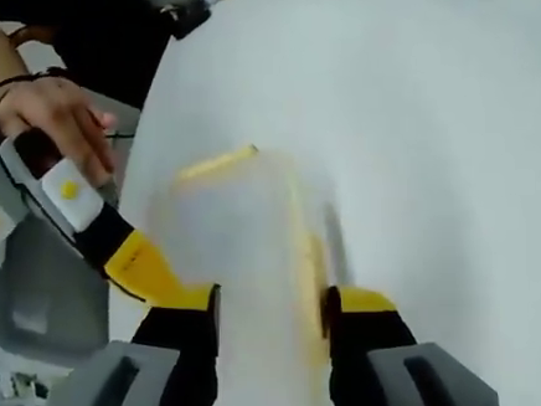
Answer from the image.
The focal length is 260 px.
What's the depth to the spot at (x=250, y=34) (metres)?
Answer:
0.333 m
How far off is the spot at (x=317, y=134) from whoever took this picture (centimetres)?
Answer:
22.1 cm
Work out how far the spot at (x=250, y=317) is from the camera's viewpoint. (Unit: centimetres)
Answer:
20.0 cm
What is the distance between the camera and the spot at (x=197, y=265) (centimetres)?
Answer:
23.8 cm
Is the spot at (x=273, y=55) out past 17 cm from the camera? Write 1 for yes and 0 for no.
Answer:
1
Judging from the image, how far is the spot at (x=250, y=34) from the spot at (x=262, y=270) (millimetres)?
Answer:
330 mm
